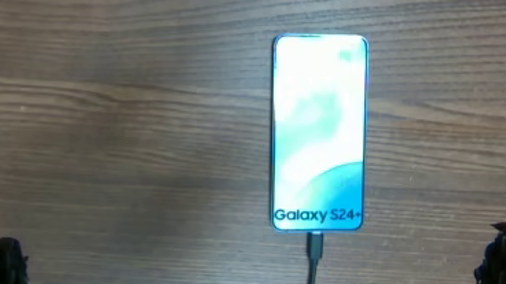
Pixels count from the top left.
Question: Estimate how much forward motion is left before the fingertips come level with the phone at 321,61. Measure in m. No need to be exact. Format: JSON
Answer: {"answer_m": 0.26}

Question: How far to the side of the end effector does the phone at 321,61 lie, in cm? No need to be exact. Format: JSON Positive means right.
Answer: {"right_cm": 6}

